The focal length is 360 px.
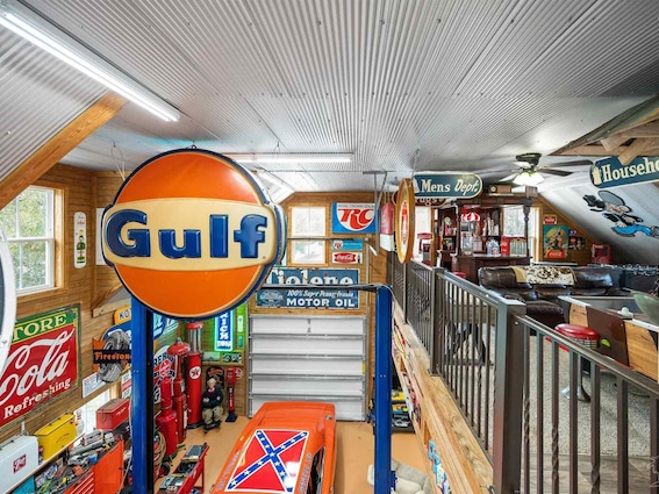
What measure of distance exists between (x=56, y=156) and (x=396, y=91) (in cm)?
278

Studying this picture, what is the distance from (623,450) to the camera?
117 cm

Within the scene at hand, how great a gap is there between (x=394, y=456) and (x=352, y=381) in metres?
2.26

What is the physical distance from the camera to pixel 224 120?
147 inches

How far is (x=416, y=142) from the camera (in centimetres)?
463

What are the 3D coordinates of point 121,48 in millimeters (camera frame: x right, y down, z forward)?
(-1328, -1272, 2347)

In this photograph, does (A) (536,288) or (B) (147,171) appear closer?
(B) (147,171)

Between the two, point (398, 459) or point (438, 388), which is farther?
point (398, 459)

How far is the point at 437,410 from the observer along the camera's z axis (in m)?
3.22

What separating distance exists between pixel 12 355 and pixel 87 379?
181 centimetres

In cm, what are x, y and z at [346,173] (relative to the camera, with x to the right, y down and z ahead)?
(35, -143, 700)

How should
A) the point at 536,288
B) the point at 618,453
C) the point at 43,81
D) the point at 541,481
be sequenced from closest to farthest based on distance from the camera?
the point at 618,453, the point at 541,481, the point at 43,81, the point at 536,288

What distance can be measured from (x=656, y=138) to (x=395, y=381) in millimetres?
8898

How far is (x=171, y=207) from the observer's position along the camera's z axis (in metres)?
1.99

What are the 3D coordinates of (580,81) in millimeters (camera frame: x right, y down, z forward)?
(1979, -1301, 2776)

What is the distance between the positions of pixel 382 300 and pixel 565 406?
2.45 m

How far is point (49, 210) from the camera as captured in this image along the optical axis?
18.9 feet

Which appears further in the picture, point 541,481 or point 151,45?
point 151,45

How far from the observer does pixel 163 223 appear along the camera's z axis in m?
1.99

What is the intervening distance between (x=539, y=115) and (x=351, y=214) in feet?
21.1

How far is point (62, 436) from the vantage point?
562 centimetres

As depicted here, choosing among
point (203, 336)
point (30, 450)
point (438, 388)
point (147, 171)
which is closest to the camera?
point (147, 171)

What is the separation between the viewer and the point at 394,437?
27.8 ft
